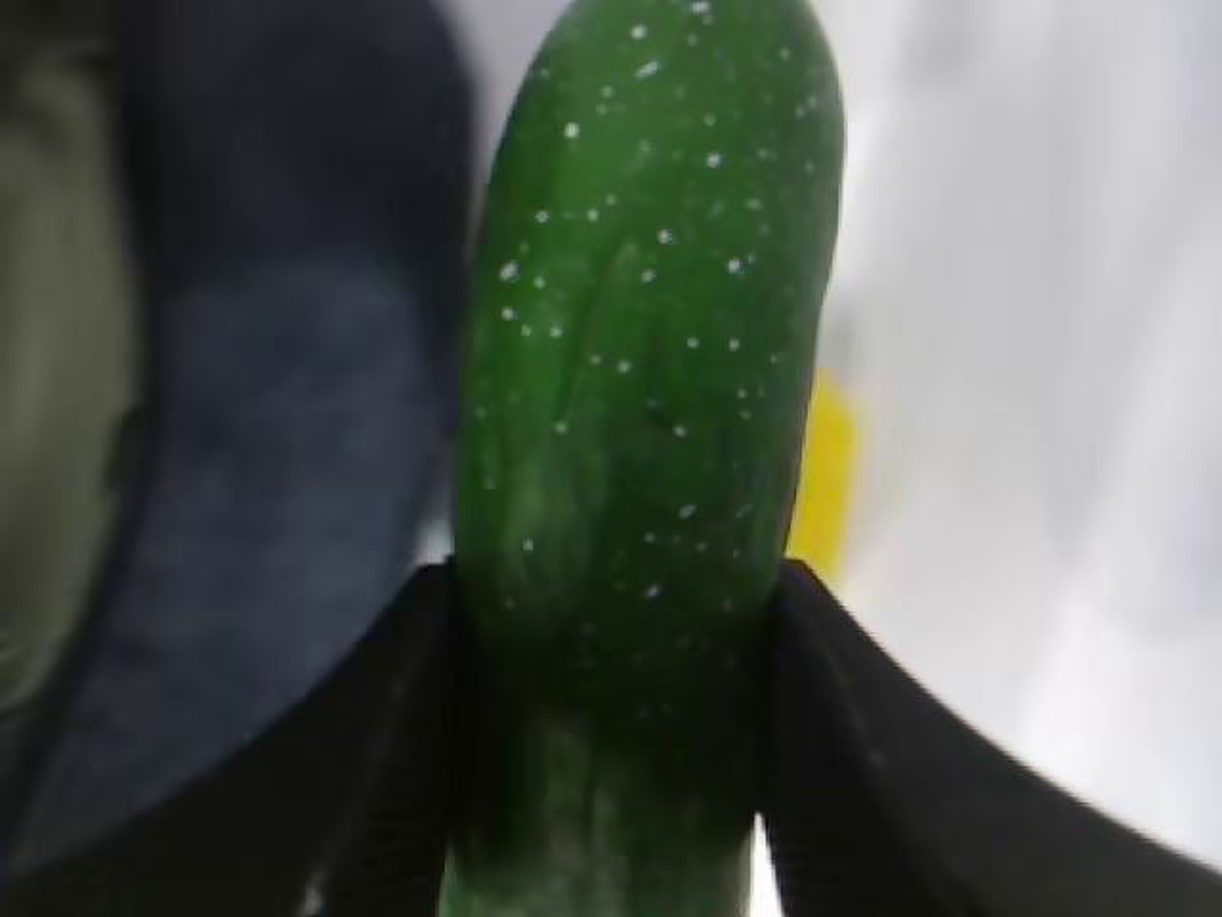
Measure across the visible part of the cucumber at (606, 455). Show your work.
Actual size ≈ 3.8 cm
Edge pixels: (458, 436), (797, 481)
Size in the image = √((797 − 458)² + (481 − 436)²) = 342 px
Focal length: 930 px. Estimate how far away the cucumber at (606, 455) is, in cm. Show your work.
Distance = focal length × actual size ÷ size in the image = 930 × 3.8 ÷ 342 = 10.3 cm
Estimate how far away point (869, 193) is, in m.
0.202
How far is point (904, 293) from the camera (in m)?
0.203
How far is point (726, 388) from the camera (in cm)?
9.6
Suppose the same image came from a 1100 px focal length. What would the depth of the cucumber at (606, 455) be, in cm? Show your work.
Distance = focal length × actual size ÷ size in the image = 1100 × 3.8 ÷ 342 = 12.2 cm
